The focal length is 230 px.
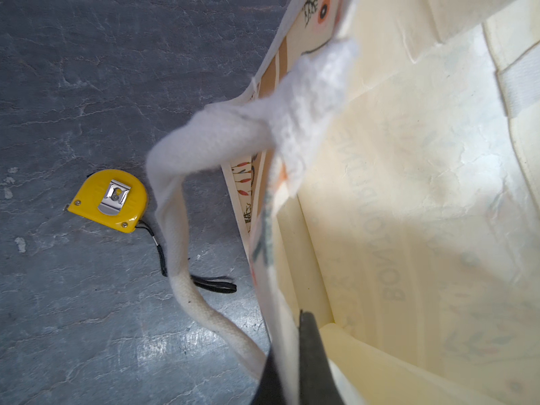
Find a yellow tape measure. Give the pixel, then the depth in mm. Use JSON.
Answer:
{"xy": [109, 199], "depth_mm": 248}

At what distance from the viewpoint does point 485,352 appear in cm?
18.9

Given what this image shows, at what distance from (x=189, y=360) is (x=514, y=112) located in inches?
16.17

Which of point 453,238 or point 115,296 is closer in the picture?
point 453,238

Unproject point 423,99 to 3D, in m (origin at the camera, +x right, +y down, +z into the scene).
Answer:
(0.135, -0.084, 0.186)

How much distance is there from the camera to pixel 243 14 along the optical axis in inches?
12.89

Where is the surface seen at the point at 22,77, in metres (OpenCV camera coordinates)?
(-0.249, -0.119, 0.254)

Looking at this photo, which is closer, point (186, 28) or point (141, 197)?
point (141, 197)

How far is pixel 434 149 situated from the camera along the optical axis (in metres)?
0.205

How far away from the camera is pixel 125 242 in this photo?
271 mm

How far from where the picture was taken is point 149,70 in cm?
28.8

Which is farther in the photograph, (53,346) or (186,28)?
(186,28)

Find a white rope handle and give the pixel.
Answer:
(180, 210)

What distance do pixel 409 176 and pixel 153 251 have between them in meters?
0.294

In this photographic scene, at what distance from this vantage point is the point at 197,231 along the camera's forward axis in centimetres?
29.3

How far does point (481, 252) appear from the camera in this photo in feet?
0.675

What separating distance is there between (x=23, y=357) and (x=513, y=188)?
0.493 m

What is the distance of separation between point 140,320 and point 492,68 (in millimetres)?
408

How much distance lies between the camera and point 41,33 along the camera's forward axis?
0.261m
